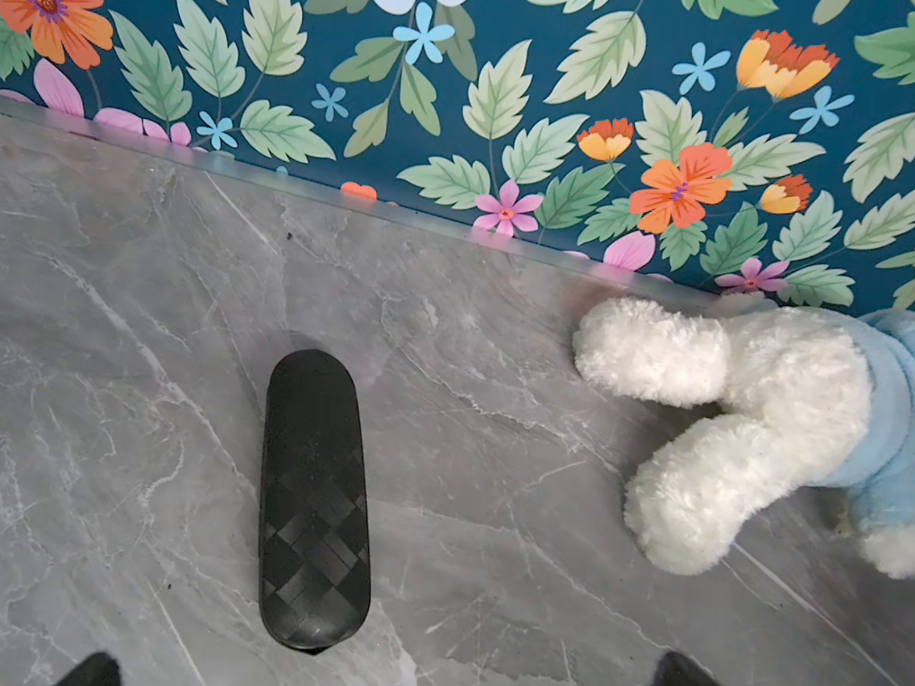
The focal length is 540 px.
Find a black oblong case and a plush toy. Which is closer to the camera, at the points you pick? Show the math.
Black oblong case: at (316, 580), depth ≈ 28.6 cm
Plush toy: at (869, 405), depth ≈ 33.7 cm
Compare the depths: 28.6 < 33.7
Closer to the camera: black oblong case
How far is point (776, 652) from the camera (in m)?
0.36
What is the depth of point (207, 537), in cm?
31.4
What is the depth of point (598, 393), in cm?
42.5
